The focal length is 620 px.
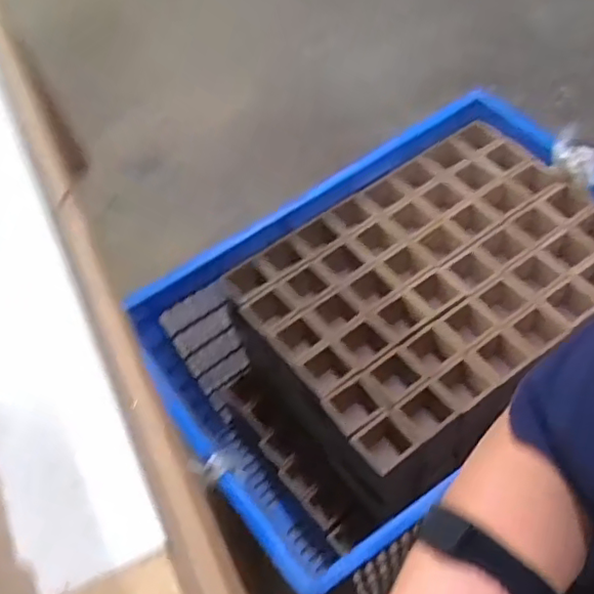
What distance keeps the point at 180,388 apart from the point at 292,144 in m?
1.101

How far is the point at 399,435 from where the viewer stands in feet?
2.346

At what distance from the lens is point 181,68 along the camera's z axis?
1786 millimetres

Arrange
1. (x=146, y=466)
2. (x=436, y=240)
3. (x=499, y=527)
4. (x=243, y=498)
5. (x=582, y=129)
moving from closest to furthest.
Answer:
1. (x=499, y=527)
2. (x=146, y=466)
3. (x=243, y=498)
4. (x=436, y=240)
5. (x=582, y=129)

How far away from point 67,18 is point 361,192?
1215mm

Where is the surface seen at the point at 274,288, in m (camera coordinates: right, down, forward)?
(-0.027, -0.009, 0.866)

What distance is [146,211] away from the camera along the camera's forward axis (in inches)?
64.11

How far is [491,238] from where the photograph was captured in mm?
858

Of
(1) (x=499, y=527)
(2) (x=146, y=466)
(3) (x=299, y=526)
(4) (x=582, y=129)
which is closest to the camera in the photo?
(1) (x=499, y=527)

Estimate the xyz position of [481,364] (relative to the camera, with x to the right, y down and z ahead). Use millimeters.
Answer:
(233, 84, 757)

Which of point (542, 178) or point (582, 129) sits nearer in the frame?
point (542, 178)

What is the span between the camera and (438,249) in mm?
924

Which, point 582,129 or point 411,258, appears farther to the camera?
point 582,129

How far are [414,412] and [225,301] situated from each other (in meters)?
0.329

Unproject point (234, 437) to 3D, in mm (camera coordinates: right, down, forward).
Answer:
(-112, 256, 1118)

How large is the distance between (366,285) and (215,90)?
3.641 ft

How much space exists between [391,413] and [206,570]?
1.385 ft

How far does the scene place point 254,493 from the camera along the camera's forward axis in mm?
1049

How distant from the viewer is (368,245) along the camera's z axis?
2.999ft

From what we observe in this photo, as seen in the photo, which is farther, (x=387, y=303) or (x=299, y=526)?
(x=299, y=526)

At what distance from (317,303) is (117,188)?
35.25 inches

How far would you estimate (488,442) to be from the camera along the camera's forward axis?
1.015 ft

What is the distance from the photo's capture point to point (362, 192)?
935 mm
